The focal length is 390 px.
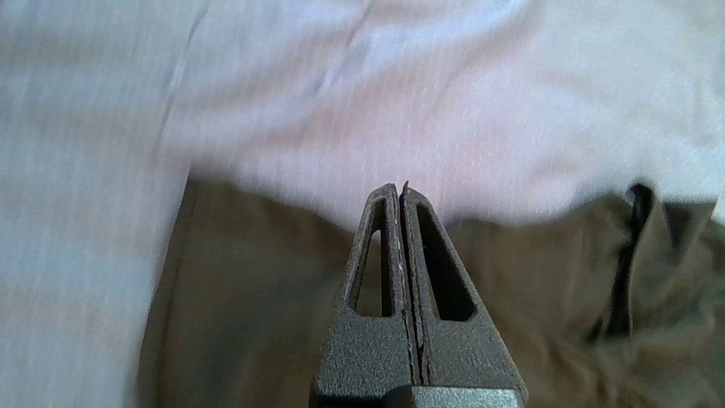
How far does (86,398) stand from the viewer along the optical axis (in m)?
0.139

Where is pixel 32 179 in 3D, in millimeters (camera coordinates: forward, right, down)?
(146, -123, -9)

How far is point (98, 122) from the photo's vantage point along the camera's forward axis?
0.162 meters

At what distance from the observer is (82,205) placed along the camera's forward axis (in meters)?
0.153

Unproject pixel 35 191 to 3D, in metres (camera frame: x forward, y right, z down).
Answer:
(0.145, -0.122, -0.004)

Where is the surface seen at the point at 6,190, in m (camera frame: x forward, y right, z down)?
(0.141, -0.128, -0.005)

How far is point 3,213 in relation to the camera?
139 mm

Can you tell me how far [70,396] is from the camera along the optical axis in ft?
0.448

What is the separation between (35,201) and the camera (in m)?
0.145

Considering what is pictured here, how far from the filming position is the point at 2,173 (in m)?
0.142

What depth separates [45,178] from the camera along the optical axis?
0.148 meters

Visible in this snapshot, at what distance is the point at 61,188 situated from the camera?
0.492 ft
